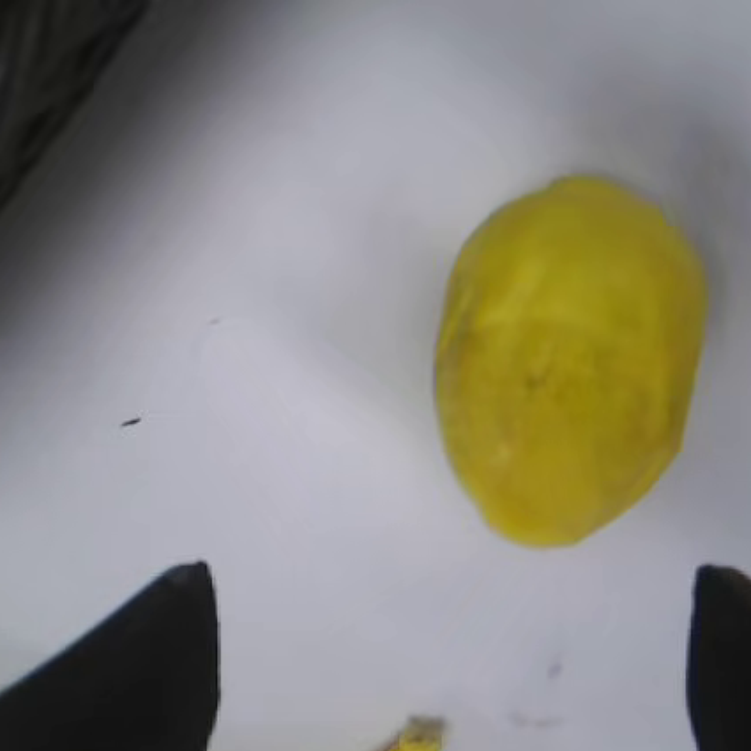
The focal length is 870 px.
gripper-frame offset to the lemon at 571,326? Round it. Right: 1 in, up: 1 in and forward: 2 in
